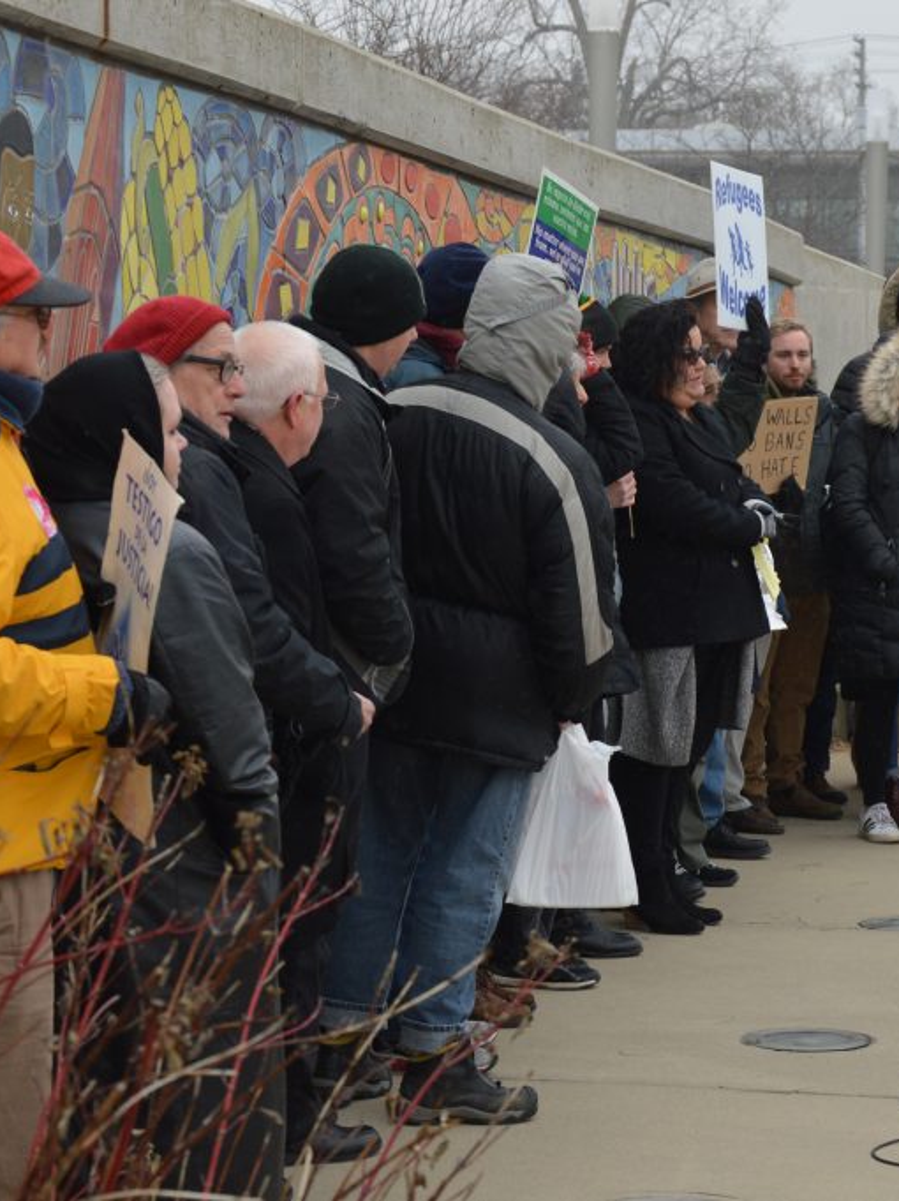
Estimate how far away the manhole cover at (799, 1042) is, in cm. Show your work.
Endpoints: (741, 1040), (873, 1040)
True size: about 36.3 cm
Size in pixels = 873 - 741 = 132 px
Focal length: about 2460 px
Distance from the camera = focal length * true size / size in pixels = 2460 * 36.3 / 132 = 676.5 cm
